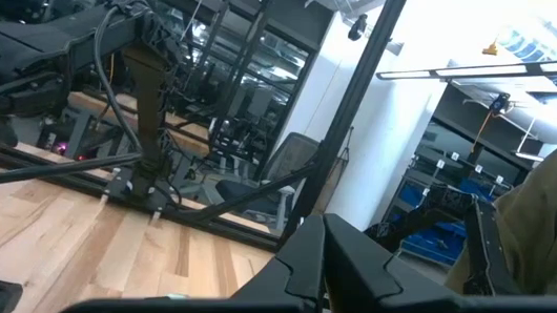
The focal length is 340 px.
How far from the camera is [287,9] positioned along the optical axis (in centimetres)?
397.0

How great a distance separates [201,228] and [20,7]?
412.7cm

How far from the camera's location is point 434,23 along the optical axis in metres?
3.596

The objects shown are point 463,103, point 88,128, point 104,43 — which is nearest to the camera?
point 104,43

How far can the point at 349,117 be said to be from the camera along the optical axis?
31.06 inches

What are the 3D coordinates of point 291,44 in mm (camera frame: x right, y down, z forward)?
(150, -1234, 3796)

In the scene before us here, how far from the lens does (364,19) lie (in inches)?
154.18

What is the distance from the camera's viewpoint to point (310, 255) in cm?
7.4

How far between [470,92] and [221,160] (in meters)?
3.274

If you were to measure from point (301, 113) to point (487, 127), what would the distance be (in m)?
2.511

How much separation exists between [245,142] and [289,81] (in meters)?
1.218

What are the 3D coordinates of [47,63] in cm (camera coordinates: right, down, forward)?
(-20.1, -8.1, 30.7)

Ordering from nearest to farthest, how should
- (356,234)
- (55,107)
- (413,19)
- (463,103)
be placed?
1. (356,234)
2. (55,107)
3. (413,19)
4. (463,103)

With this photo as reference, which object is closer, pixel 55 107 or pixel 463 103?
pixel 55 107

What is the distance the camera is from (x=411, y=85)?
383.9 cm

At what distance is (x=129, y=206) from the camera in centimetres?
72.8

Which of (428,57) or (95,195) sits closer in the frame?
(95,195)

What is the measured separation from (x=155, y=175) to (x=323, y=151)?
0.377m

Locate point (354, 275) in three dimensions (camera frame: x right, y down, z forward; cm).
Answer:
(1.6, 2.5, 6.8)

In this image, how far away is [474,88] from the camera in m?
4.153

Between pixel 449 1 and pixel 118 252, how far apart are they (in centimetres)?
364.0

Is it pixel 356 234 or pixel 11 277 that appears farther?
pixel 11 277

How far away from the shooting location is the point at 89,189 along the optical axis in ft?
2.317
